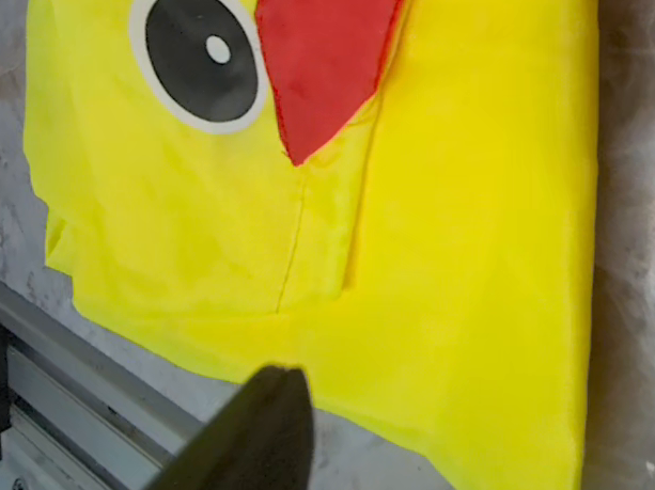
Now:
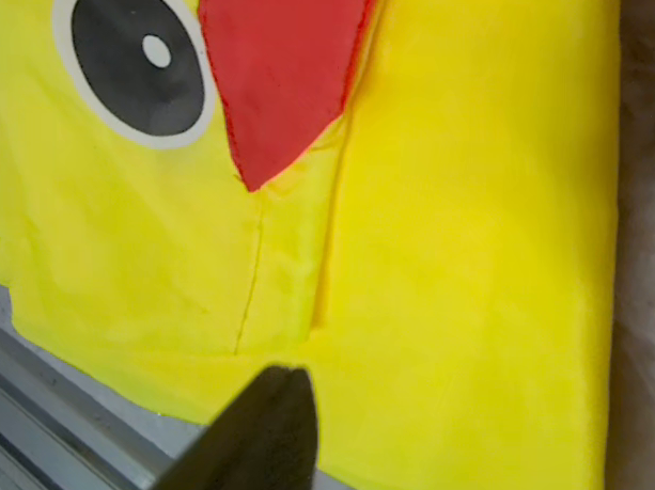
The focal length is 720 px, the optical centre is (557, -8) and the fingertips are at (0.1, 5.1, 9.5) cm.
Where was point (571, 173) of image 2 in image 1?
[561, 140]
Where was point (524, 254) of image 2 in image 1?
[522, 211]
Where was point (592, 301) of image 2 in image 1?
[578, 250]
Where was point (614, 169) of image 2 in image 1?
[595, 135]
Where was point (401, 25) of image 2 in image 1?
[424, 18]
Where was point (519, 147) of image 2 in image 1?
[519, 119]
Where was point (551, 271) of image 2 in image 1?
[544, 225]
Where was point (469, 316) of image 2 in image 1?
[476, 269]
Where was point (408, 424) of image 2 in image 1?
[424, 371]
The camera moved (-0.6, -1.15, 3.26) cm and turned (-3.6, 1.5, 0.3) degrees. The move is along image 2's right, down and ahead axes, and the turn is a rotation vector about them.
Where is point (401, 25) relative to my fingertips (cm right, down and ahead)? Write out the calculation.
Same point in image 1: (424, 18)
Lens distortion: small
Corrected for the turn = (424, 18) rotated by (3.6, -1.5, -0.3) degrees = (404, -26)
Shift in y = -26 - 25 = -51 px
Pixels from centre = -26 - (-8) = -18 px
Depth = (focal length · move down - pixels from centre · move ahead) / shift = (720 · (-1.15) - (-18) · 3.26) / (-51) = (-828 - (-58.68)) / (-51) = -769.32 / (-51) = 15.1 cm
Right of the camera = (x - centre x) · depth / focal length = (401 - 557) · 15.1 / 720 = -3.3 cm
Down from the camera = (y - centre y) · depth / focal length = (25 - (-8)) · 15.1 / 720 = 0.7 cm
Offset = (right, down, depth) - fingertips = (-3.3, 0.7, 15.1) - (0.1, 5.1, 9.5) = (-3.4, -4.4, 5.6) cm
If I closed now, would that point be between the fingertips? no
